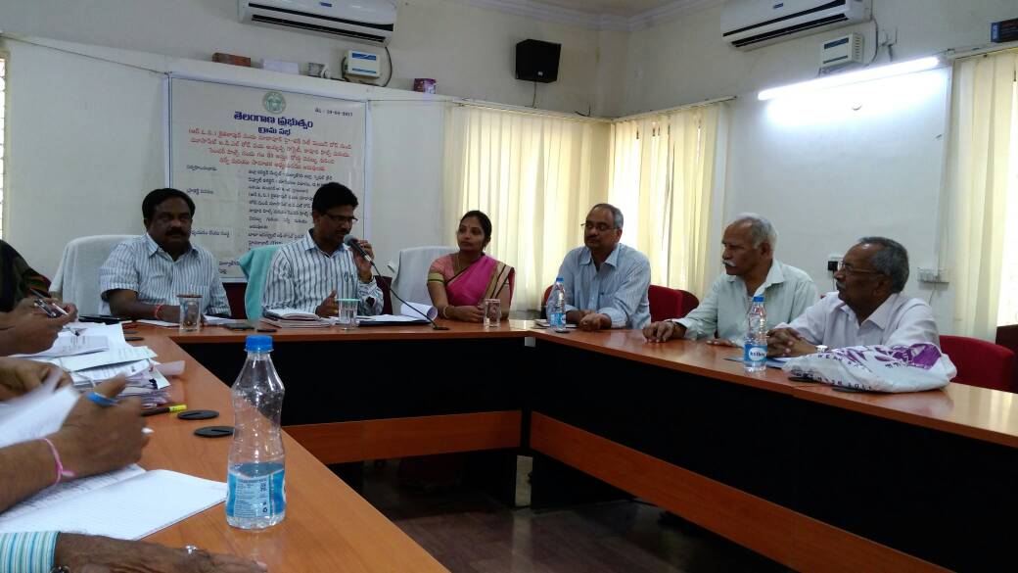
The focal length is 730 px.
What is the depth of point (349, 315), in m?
2.922
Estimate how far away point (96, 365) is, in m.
1.514
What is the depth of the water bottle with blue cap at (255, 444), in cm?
104.2
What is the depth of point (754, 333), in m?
2.303
